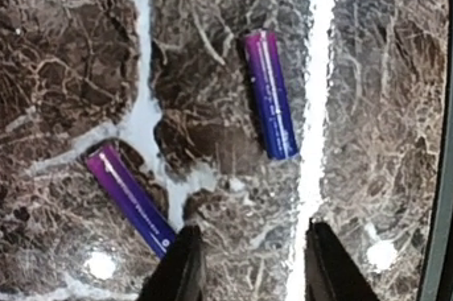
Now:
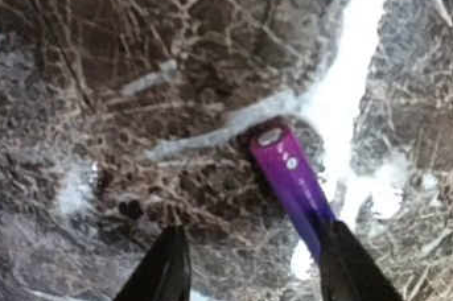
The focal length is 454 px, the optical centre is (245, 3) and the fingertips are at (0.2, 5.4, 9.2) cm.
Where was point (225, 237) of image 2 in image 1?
[88, 233]
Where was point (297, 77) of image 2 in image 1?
[113, 111]
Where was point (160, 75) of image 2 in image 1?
[26, 117]
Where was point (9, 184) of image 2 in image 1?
out of view
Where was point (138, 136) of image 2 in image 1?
[18, 160]
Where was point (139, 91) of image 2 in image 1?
[15, 128]
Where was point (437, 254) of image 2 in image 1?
[267, 247]
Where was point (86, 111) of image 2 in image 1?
out of view
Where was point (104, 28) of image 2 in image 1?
out of view
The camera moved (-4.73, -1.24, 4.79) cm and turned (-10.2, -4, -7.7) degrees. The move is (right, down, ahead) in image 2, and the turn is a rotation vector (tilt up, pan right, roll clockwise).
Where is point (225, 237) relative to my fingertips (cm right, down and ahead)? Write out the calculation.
In image 1: (88, 233)
Lens distortion: too large to triangulate
Depth ~ 10.3 cm
Right of the camera ~ -0.5 cm
Down from the camera ~ 5.8 cm
Offset = (right, down, depth) - fingertips = (-0.5, 5.8, 10.3) - (0.2, 5.4, 9.2) = (-0.7, 0.4, 1.1) cm
Between the fingers? maybe
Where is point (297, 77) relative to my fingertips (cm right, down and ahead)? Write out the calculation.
In image 1: (113, 111)
Lens distortion: small
With the camera's turn undone = (113, 111) rotated by (10.2, 4, 7.7) degrees = (142, 12)
Disparity in x = 142 - 297 = -155 px
Pixels from centre = 142 - 245 = -103 px
Depth = (focal length * move right - pixels from centre * move ahead) / disparity = (454 * (-4.73) - (-103) * 4.79) / (-155) = (-2147.42 - (-493.37)) / (-155) = -1654.05 / (-155) = 10.7 cm
Right of the camera = (x - centre x) * depth / focal length = (297 - 245) * 10.7 / 454 = 1.2 cm
Down from the camera = (y - centre y) * depth / focal length = (77 - 3) * 10.7 / 454 = 1.7 cm
Offset = (right, down, depth) - fingertips = (1.2, 1.7, 10.7) - (0.2, 5.4, 9.2) = (1.0, -3.7, 1.5) cm
Between the fingers? no
